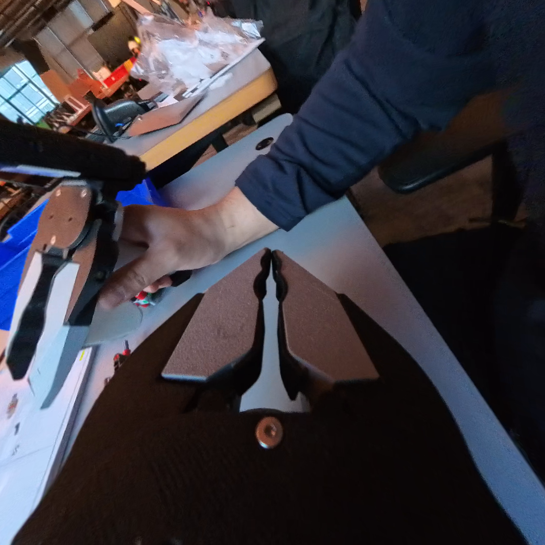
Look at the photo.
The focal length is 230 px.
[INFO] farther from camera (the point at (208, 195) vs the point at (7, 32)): point at (7, 32)
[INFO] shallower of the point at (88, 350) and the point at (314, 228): point at (314, 228)
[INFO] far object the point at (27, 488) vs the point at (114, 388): point at (27, 488)
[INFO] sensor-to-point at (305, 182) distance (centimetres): 21.1
